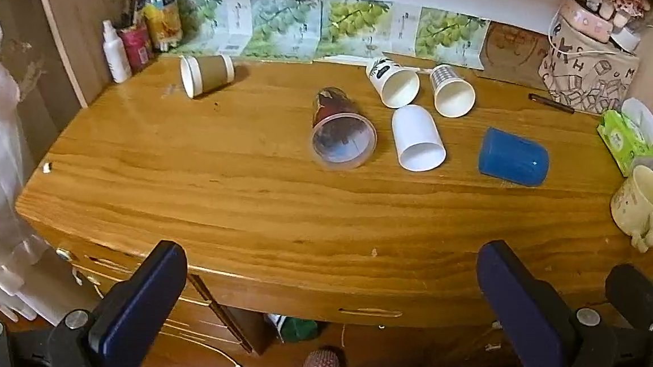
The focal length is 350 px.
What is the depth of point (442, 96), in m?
0.562
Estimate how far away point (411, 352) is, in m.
0.922
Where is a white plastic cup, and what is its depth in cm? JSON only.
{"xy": [454, 94], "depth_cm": 56.1}
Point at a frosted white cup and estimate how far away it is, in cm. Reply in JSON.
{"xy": [419, 150], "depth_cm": 47.1}
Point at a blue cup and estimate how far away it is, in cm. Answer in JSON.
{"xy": [511, 158], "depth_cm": 44.8}
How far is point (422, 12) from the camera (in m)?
0.681
